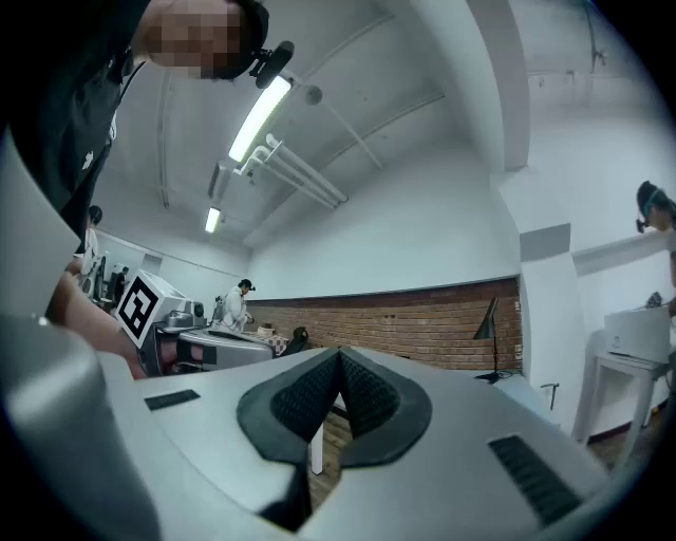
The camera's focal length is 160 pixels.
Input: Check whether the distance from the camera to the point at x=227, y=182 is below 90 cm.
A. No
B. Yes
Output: A
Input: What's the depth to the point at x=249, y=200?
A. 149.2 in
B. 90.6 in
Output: B
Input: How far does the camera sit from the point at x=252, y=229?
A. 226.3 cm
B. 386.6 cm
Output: B
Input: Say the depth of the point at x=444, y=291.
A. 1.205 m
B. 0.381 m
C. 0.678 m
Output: A
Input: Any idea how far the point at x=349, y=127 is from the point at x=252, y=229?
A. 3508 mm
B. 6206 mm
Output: A
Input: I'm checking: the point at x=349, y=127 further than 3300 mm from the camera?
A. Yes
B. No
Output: B
